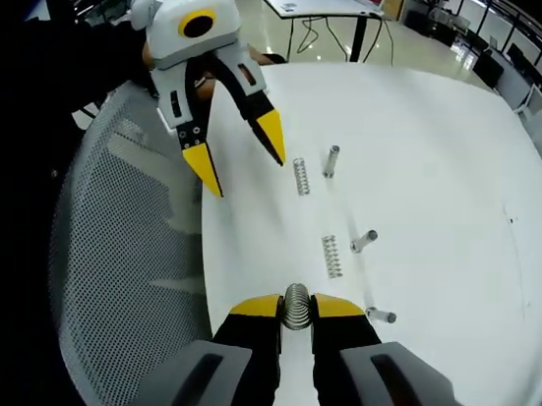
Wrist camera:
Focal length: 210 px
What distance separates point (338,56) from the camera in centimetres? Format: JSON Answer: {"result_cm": 158.7}
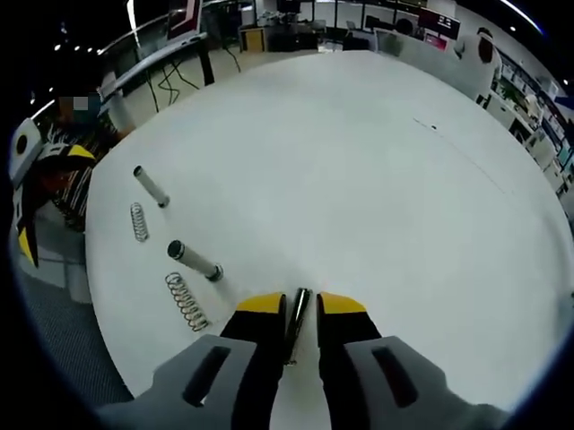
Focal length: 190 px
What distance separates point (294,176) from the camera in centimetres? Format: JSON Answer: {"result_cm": 19.5}
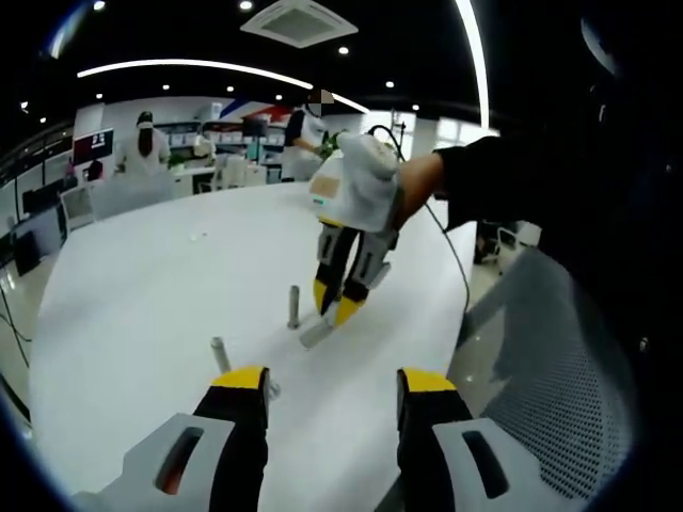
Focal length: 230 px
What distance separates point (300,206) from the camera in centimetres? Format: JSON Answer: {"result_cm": 88.9}
